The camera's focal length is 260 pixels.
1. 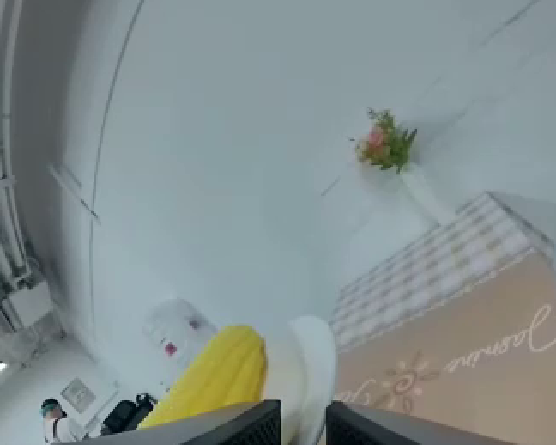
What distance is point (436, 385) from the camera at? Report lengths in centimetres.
That's 26.8 centimeters.
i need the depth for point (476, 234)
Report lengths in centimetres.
I'd say 48.9 centimeters.
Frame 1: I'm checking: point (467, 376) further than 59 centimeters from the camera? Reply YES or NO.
NO
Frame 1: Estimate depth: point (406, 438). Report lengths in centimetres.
Roughly 5.6 centimeters from the viewpoint.
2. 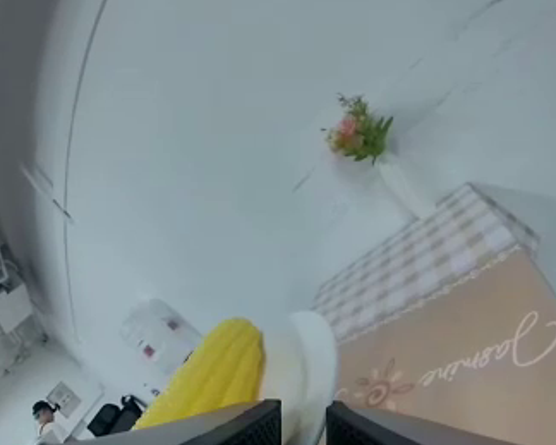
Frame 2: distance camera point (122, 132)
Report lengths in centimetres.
106.0 centimeters, roughly.
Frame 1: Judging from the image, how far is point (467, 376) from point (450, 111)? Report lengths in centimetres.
About 65.7 centimeters, straight-line.
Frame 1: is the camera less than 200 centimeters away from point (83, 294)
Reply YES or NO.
NO
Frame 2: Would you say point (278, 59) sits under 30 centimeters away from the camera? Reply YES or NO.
NO
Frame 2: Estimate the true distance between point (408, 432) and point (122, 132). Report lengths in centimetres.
~131.0 centimeters
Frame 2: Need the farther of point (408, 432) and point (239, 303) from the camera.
It's point (239, 303).
